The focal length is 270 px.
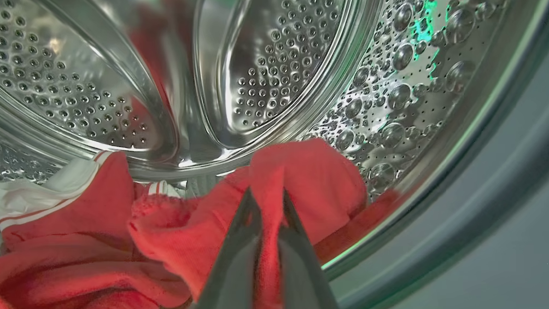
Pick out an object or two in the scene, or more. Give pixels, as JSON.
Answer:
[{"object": "steel drum", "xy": [277, 54]}, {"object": "clothes", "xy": [86, 241]}]

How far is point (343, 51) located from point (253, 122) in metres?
0.151

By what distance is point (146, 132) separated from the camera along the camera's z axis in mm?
359

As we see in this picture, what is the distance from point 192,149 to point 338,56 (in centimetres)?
23.0

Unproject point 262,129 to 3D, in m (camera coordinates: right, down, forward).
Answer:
(-0.017, -0.035, 0.386)

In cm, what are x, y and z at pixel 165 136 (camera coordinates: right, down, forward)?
(-15.0, -2.4, 36.7)

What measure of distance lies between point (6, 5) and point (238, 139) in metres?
0.283

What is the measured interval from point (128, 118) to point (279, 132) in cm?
20.2

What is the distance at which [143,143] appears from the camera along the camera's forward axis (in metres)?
0.365

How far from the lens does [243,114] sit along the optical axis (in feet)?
1.222

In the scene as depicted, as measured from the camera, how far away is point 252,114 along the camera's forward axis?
0.374 metres

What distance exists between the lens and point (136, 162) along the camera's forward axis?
0.366m

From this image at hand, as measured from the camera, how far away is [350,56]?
0.303m

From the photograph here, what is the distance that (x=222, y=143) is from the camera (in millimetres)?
389

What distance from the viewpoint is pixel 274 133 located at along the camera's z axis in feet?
1.257
